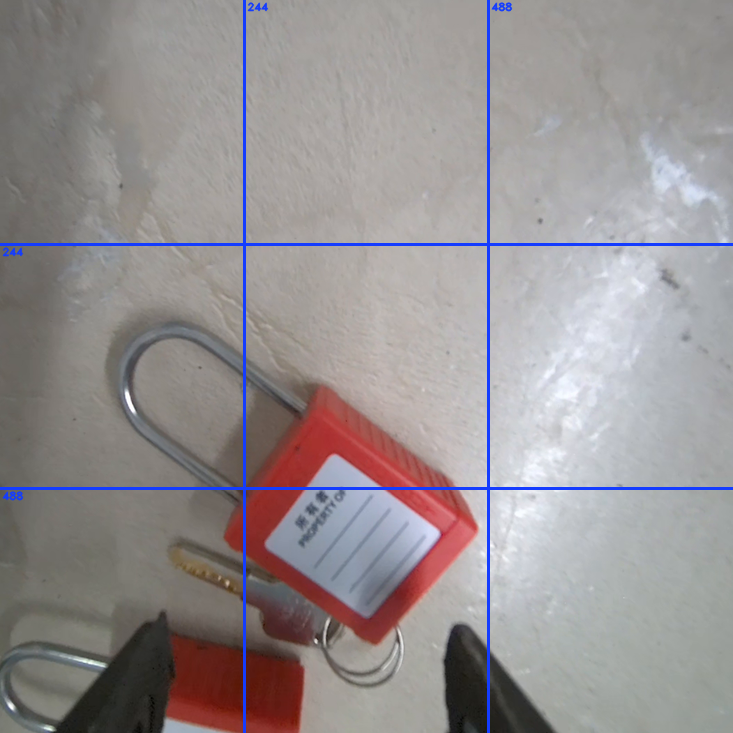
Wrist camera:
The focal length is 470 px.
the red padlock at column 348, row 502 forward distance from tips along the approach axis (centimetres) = 2.1
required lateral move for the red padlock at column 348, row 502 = right
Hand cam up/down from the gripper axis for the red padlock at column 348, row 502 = up
